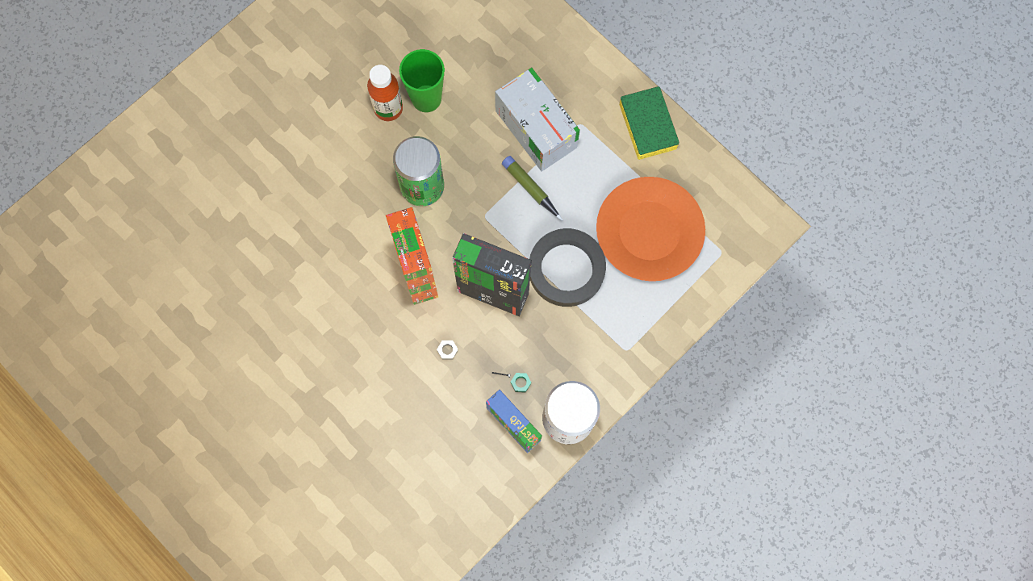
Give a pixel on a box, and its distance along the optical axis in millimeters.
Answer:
(513, 421), 1533 millimeters

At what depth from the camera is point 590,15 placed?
8.445ft

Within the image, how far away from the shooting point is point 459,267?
4.913 ft

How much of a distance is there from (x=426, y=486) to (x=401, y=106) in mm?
567

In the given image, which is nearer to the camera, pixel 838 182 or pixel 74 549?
pixel 74 549

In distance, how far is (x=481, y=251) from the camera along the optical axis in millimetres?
1466

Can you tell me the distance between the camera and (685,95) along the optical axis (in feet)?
8.30

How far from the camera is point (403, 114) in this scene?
5.618ft

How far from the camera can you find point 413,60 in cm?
164.6

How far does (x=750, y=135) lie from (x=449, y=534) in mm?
1319

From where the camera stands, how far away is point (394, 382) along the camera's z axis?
1613 millimetres

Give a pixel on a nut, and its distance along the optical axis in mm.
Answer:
(443,345), 1616 mm

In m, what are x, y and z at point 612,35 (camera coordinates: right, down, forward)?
(0.218, -0.582, 2.563)

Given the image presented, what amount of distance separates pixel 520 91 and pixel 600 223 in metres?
0.23

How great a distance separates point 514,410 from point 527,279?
18.1cm

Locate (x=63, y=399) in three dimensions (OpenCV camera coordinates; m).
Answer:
(-0.646, 0.156, 1.602)

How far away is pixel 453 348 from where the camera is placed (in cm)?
161.2

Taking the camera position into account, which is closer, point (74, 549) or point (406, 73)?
point (74, 549)

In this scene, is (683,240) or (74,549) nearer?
(74,549)
